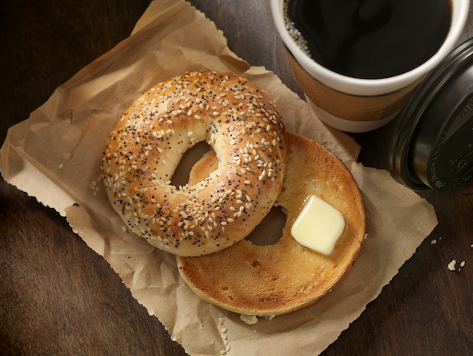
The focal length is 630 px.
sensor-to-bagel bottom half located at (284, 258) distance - 34.6 cm.
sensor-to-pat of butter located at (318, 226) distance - 33.7 cm.
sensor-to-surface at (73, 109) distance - 35.3 cm.
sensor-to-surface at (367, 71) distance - 29.4 cm.
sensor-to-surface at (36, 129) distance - 34.8 cm.
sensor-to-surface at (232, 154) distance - 33.7 cm.
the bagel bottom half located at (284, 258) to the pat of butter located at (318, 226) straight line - 2.7 cm.
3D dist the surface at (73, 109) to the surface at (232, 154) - 9.4 cm.
